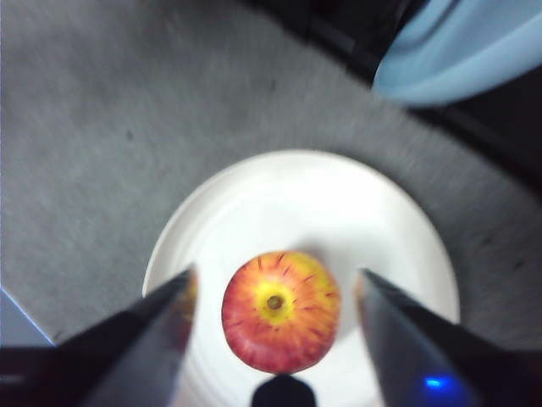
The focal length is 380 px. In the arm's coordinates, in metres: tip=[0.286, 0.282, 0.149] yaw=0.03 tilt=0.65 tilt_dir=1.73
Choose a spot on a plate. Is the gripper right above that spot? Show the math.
Plate: pixel (254, 203)
Going straight down, the gripper lands at: (295, 292)
Gap right in the picture ≈ -0.030 m
Gap up in the picture ≈ 0.063 m
Picture right, in the arm's axes = (cos(yaw), sin(yaw)) = (cos(0.03), sin(0.03)) = (1.000, 0.030)
Picture up, in the arm's axes = (-sin(yaw), cos(yaw)) = (-0.030, 1.000)
Move = gap right × picture right + gap up × picture up = -0.030 × (1.000, 0.030) + 0.063 × (-0.030, 1.000) = (-0.032, 0.062) m
Target = tip + move = (0.286, 0.282) + (-0.032, 0.062) = (0.254, 0.344) m
Distance to move = √((-0.032)² + 0.062²) = 0.070 m
Lined up (within 0.02 m)? 0.070 ≥ 0.02, so no
